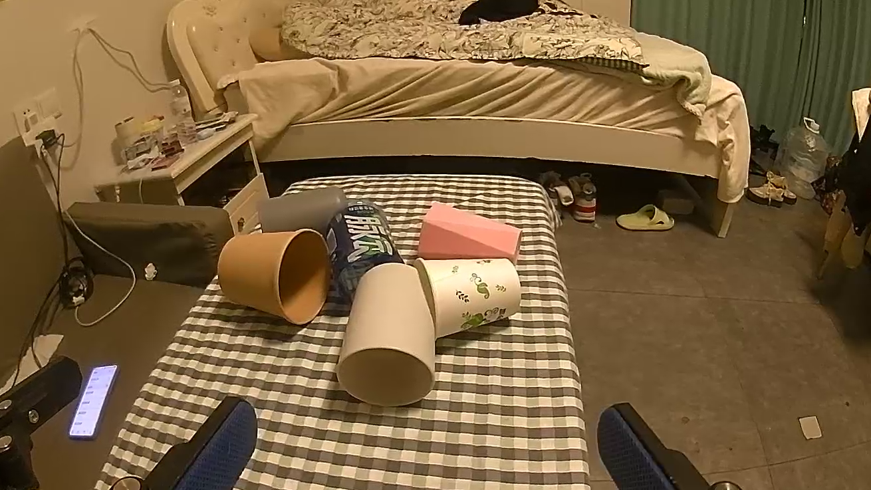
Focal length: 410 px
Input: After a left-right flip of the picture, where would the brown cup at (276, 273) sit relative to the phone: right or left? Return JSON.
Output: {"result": "left"}
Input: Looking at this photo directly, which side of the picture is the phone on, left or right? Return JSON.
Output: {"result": "left"}
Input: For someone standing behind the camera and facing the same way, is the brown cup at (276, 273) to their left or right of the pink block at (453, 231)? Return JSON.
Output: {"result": "left"}
